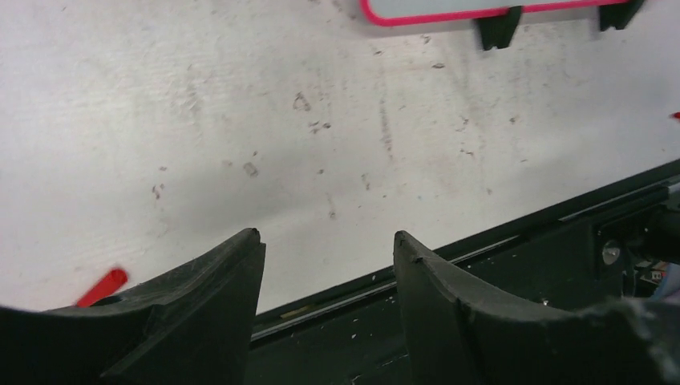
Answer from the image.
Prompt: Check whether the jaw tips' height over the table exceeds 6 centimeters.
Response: Yes.

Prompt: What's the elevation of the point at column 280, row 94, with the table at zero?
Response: It's 0.0 centimeters up.

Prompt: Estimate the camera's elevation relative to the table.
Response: The camera is at 24.9 centimeters.

